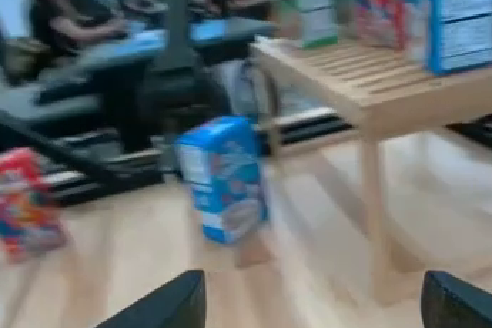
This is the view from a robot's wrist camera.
Ignoring left-right and up-down, how far ahead of the fingers along the tool axis is the blue box seen at (216, 147)?
The approach depth from the fingertips to the blue box seen at (216, 147) is about 366 millimetres.
Camera view: the blue box seen at (216, 147) left or right of the gripper?
With the gripper as reference, the blue box seen at (216, 147) sits to the left.
